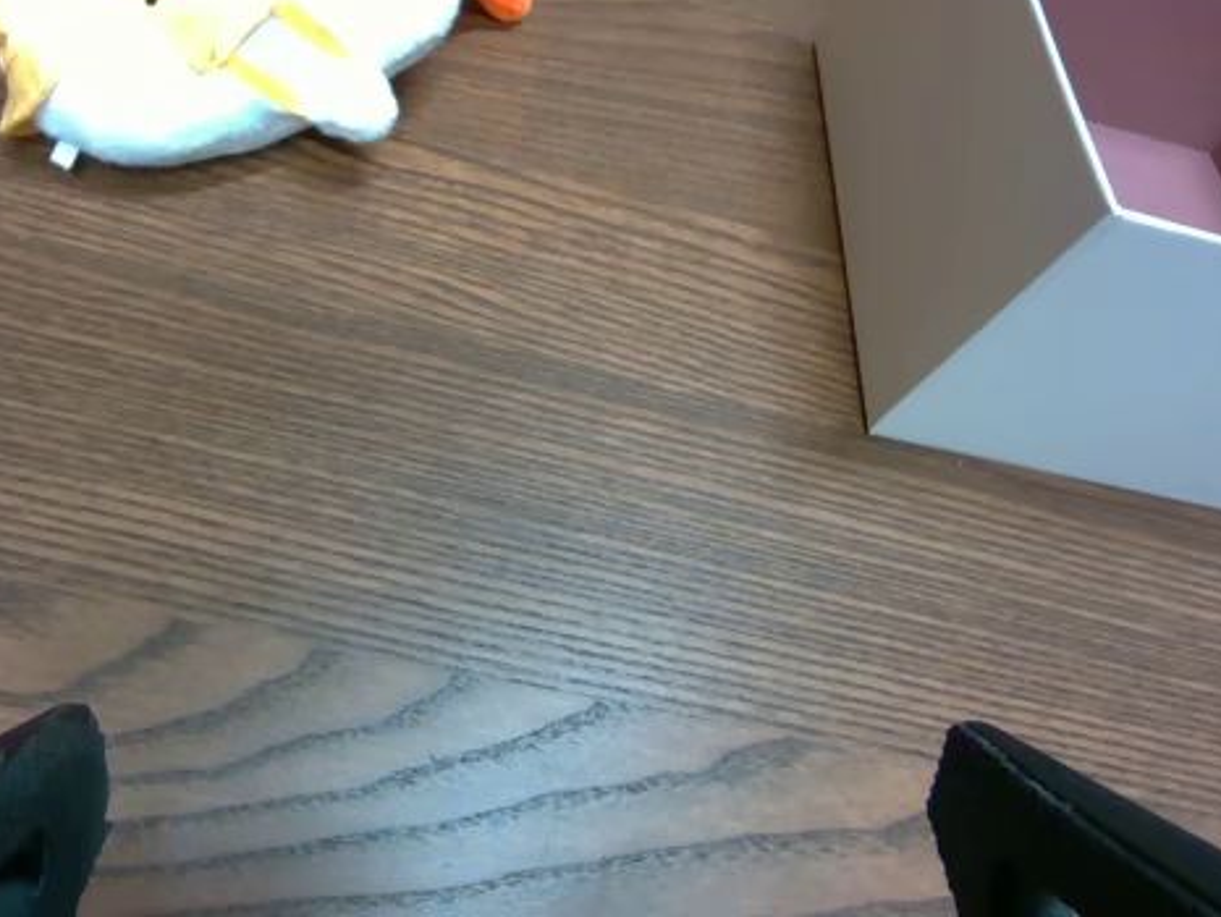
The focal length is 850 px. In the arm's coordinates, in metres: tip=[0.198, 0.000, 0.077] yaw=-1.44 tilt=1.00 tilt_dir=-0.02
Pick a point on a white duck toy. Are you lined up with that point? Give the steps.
White duck toy: at (169, 66)
Going straight down, the gripper lands at: (420, 831)
Error right in the picture: about -0.079 m
Error up in the picture: about 0.171 m
Picture right, in the arm's axes = (cos(yaw), sin(yaw)) = (cos(-1.44), sin(-1.44)) = (0.130, -0.991)
Picture up, in the arm's axes = (-sin(yaw), cos(yaw)) = (0.991, 0.130)
Move = error right * picture right + error up * picture up = -0.079 * (0.130, -0.991) + 0.171 * (0.991, 0.130) = (0.159, 0.101) m
Goal = tip + move = (0.198, 0.000) + (0.159, 0.101) = (0.357, 0.101) m
Distance to move = sqrt(0.159^2 + 0.101^2) = 0.188 m
Lined up (within 0.02 m)? 0.188 >= 0.02, so no
